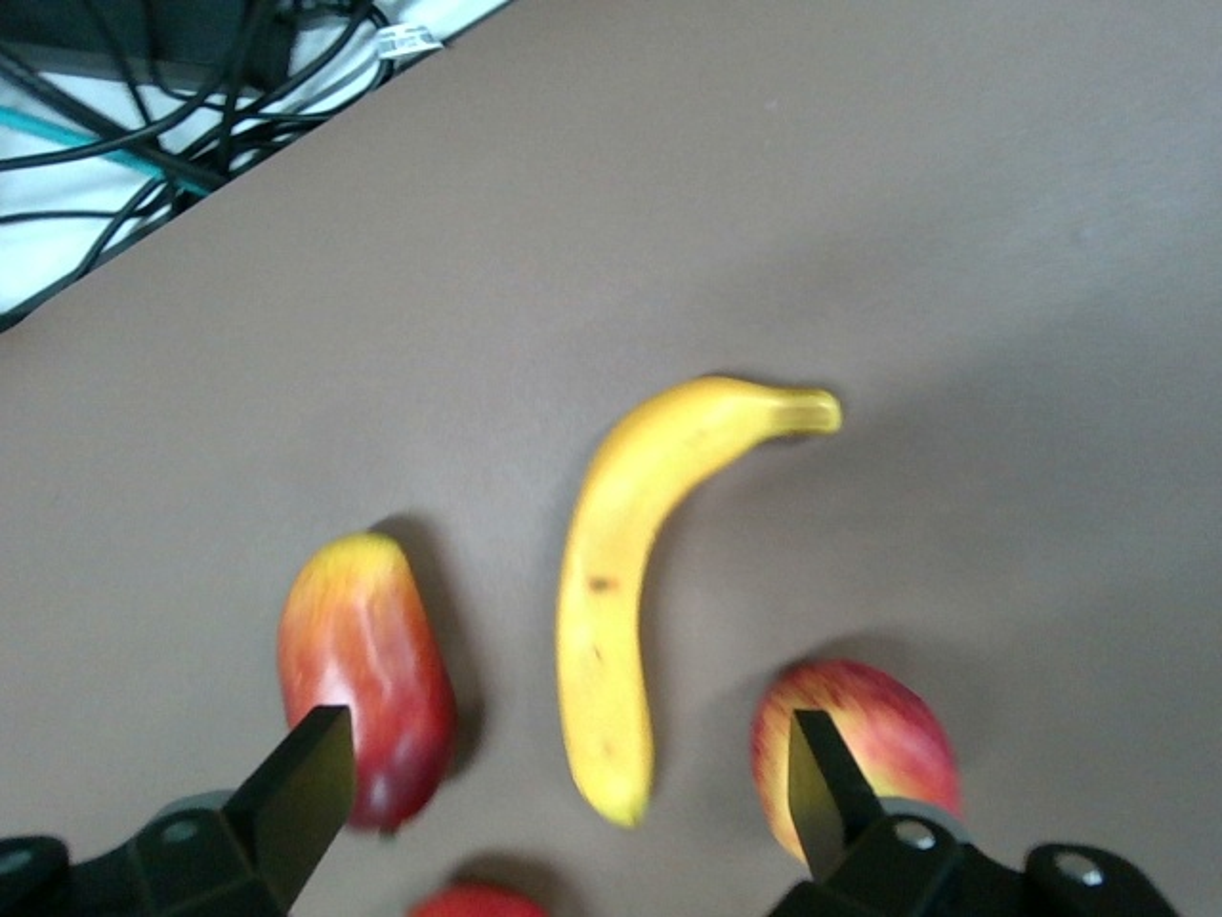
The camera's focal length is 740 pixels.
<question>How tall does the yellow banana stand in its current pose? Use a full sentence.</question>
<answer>The yellow banana stands 39 millimetres high.</answer>
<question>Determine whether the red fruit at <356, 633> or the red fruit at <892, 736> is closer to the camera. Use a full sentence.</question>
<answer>In the depth comparison of the red fruit at <356, 633> and the red fruit at <892, 736>, the closer one is the red fruit at <892, 736>.</answer>
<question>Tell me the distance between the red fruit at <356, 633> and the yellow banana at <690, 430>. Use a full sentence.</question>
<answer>The distance separating the red fruit at <356, 633> and the yellow banana at <690, 430> is roughly 148 millimetres.</answer>
